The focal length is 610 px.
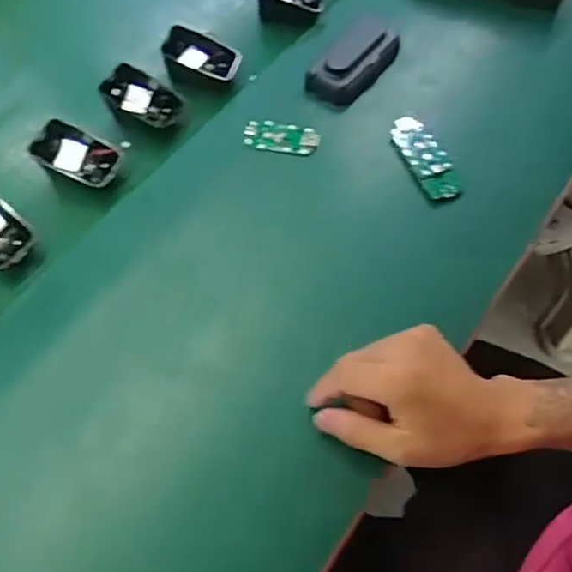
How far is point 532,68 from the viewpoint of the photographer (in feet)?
2.213

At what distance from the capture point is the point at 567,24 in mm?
655

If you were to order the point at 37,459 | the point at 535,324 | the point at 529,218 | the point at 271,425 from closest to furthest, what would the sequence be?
the point at 37,459
the point at 271,425
the point at 529,218
the point at 535,324

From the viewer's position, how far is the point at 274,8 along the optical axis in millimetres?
624

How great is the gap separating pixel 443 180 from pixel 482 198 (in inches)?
10.53

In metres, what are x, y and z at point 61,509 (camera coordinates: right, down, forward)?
(-0.179, 0.179, 0.495)

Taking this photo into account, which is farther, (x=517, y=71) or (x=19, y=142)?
(x=19, y=142)

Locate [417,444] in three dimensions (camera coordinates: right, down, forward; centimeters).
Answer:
(8.3, 10.0, 38.4)

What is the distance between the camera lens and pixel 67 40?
940mm

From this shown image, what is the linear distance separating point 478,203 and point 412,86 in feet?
0.609

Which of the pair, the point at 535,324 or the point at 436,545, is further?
the point at 535,324

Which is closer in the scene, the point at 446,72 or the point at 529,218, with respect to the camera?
the point at 446,72

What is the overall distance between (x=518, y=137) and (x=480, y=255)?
0.506 ft

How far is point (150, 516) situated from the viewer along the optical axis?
1.699ft

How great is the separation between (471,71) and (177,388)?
46.4cm

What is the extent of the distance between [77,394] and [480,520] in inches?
14.24

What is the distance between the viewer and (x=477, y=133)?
0.713m

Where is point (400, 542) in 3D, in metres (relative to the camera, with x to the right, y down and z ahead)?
(0.100, 0.223, 0.531)

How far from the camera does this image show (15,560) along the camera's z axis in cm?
47.4

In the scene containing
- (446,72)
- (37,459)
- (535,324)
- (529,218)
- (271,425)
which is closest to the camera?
(37,459)

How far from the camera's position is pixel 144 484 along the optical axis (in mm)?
518

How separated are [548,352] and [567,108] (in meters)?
0.678

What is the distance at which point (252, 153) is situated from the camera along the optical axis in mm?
541
